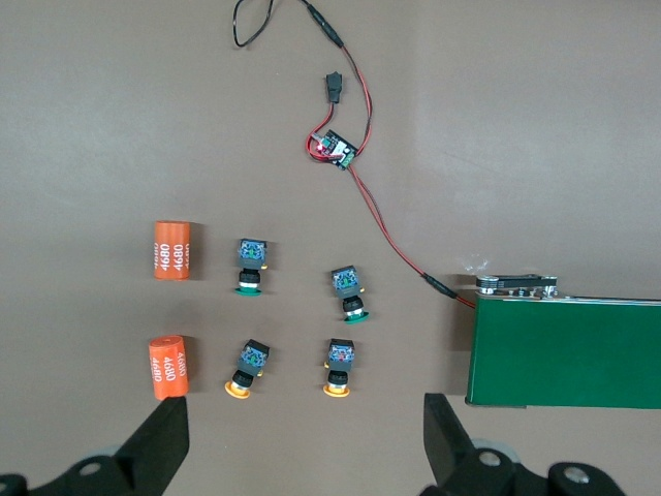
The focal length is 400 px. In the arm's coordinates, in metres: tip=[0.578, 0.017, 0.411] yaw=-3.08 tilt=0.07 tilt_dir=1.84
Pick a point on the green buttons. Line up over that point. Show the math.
Green buttons: at (249, 265)
Spot straight below the gripper: (322, 250)
Error right in the picture ≈ -0.101 m
Error up in the picture ≈ -0.014 m
Picture right, in the arm's axes = (cos(yaw), sin(yaw)) = (cos(-3.08), sin(-3.08)) = (-0.998, -0.062)
Picture up, in the arm's axes = (-sin(yaw), cos(yaw)) = (0.062, -0.998)
Move = error right × picture right + error up × picture up = -0.101 × (-0.998, -0.062) + (-0.014) × (0.062, -0.998) = (0.100, 0.020) m
Goal = tip + move = (0.578, 0.017) + (0.100, 0.020) = (0.678, 0.037) m
Length of the move = √(0.100² + 0.020²) = 0.102 m
Lined up before moving (within 0.02 m)? 0.102 ≥ 0.02, so no
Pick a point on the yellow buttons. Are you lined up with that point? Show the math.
Yellow buttons: at (249, 364)
Spot straight below the gripper: (322, 250)
Error right in the picture ≈ -0.109 m
Error up in the picture ≈ -0.158 m
Picture right, in the arm's axes = (cos(yaw), sin(yaw)) = (cos(-3.08), sin(-3.08)) = (-0.998, -0.062)
Picture up, in the arm's axes = (-sin(yaw), cos(yaw)) = (0.062, -0.998)
Move = error right × picture right + error up × picture up = -0.109 × (-0.998, -0.062) + (-0.158) × (0.062, -0.998) = (0.099, 0.164) m
Goal = tip + move = (0.578, 0.017) + (0.099, 0.164) = (0.677, 0.181) m
Length of the move = √(0.099² + 0.164²) = 0.192 m
Lined up (within 0.02 m)? 0.192 ≥ 0.02, so no
